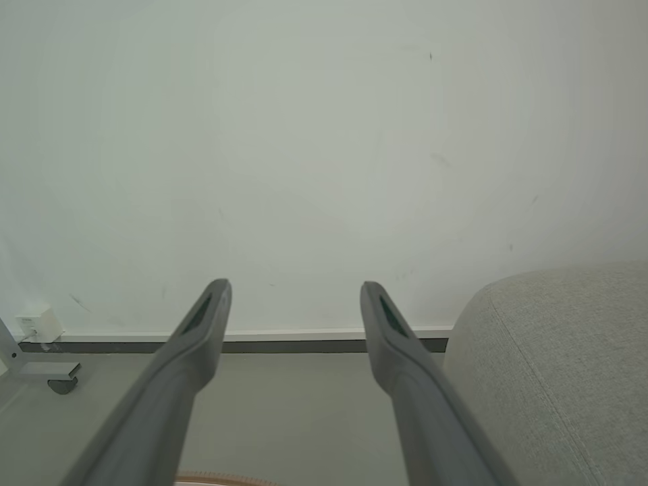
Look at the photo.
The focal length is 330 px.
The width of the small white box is 9.6 cm.
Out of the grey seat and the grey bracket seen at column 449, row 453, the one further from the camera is the grey seat.
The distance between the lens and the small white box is 87.7 cm.
